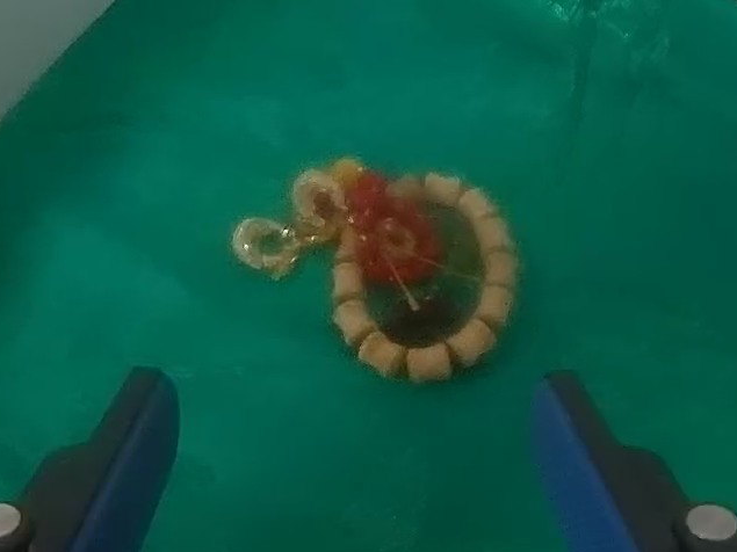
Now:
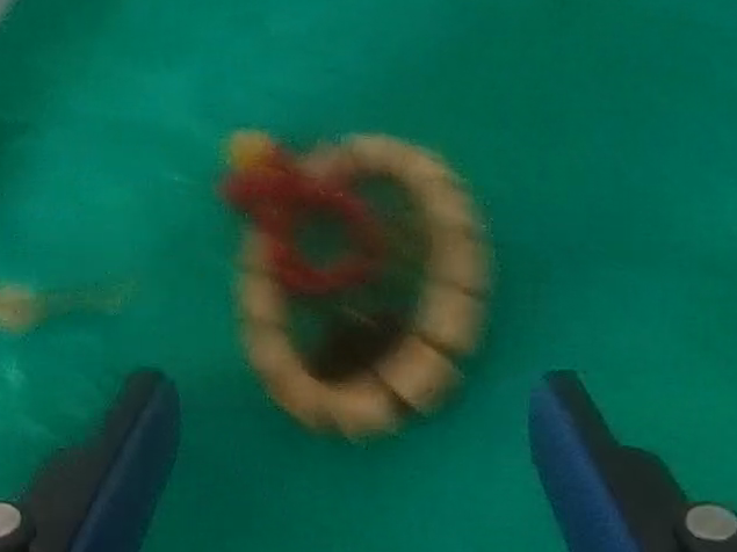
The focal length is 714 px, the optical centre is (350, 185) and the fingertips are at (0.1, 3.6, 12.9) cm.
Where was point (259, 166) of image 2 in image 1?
[356, 183]
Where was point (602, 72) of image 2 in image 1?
[603, 158]
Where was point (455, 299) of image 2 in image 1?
[499, 296]
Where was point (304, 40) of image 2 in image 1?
[377, 95]
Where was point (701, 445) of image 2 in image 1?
[681, 456]
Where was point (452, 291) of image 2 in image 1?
[499, 290]
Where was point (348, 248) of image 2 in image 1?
[419, 252]
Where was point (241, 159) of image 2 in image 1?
[343, 176]
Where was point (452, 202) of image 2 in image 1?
[499, 230]
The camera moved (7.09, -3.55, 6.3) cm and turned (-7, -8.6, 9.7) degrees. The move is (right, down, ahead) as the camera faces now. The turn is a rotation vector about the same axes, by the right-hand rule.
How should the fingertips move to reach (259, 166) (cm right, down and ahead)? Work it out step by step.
Match in image 1: (356, 183)
Lens distortion: small
Corrected for the turn = (356, 183) rotated by (7, 8.6, -9.7) degrees = (456, 85)
Disparity in x = 456 - 259 = 197 px
Pixels from centre = 456 - 350 = 106 px
Depth = (focal length * move right - pixels from centre * move ahead) / disparity = (714 * 7.09 - 106 * 6.3) / 197 = (5062.26 - 667.8) / 197 = 4394.46 / 197 = 22.3 cm
Right of the camera = (x - centre x) * depth / focal length = (259 - 350) * 22.3 / 714 = -2.8 cm
Down from the camera = (y - centre y) * depth / focal length = (166 - 185) * 22.3 / 714 = -0.6 cm
From the fingertips = (right, down, depth) - fingertips = (-2.8, -0.6, 22.3) - (0.1, 3.6, 12.9) = (-2.9, -4.2, 9.4) cm
Is that point where the fingertips would close? no
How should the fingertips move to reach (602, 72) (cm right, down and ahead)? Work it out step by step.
Match in image 1: (603, 158)
Lens distortion: small
Corrected for the turn = (603, 158) rotated by (7, 8.6, -9.7) degrees = (720, 9)
Disparity in x = 720 - 602 = 118 px
Pixels from centre = 720 - 350 = 370 px
Depth = (focal length * move right - pixels from centre * move ahead) / disparity = (714 * 7.09 - 370 * 6.3) / 118 = (5062.26 - 2331) / 118 = 2731.26 / 118 = 23.1 cm
Right of the camera ~ 8.6 cm
Down from the camera ~ -3.9 cm
From the fingertips = (right, down, depth) - fingertips = (8.6, -3.9, 23.1) - (0.1, 3.6, 12.9) = (8.5, -7.5, 10.2) cm
Is that point where the fingertips would close? no
